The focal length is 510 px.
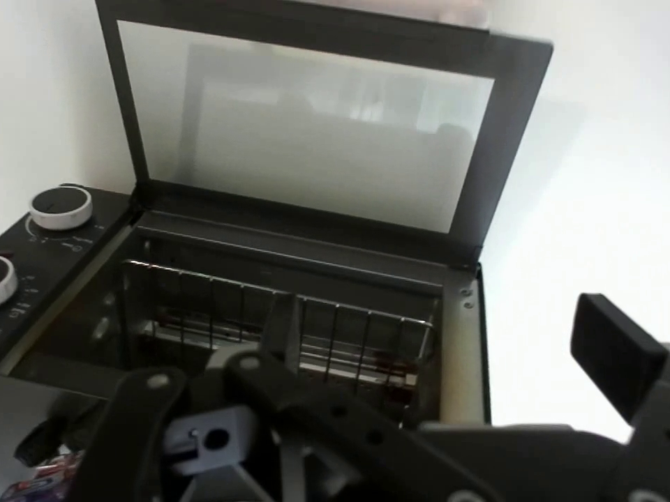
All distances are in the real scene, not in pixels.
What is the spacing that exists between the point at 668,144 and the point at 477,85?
5.73 inches

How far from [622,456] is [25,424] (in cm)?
33.2

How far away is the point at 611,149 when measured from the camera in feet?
1.19

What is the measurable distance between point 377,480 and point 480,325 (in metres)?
0.30

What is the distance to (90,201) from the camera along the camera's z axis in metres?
0.39

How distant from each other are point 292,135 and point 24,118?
231mm

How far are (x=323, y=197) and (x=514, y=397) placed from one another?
27.8 centimetres

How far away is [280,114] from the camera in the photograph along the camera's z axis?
390 millimetres

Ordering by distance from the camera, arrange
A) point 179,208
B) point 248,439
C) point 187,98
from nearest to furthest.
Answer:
point 248,439 < point 187,98 < point 179,208

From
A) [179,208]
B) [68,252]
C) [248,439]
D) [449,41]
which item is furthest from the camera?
[179,208]

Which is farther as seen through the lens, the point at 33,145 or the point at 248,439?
the point at 33,145

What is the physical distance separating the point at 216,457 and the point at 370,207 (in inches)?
12.41

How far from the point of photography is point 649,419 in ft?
0.29

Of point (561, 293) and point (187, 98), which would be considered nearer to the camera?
point (187, 98)

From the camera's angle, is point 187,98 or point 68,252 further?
point 187,98

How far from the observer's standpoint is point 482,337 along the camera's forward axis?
347 mm

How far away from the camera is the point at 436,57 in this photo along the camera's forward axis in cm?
30.0

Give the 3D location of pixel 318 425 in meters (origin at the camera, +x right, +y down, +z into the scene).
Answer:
(-0.003, 0.030, 0.088)

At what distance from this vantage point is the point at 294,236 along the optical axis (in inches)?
16.32

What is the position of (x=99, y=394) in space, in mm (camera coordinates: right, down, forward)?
(-130, 79, 283)

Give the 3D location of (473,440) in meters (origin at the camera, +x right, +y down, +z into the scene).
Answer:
(0.025, 0.035, 0.093)

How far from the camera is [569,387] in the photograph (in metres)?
0.48

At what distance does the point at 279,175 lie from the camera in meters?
0.42
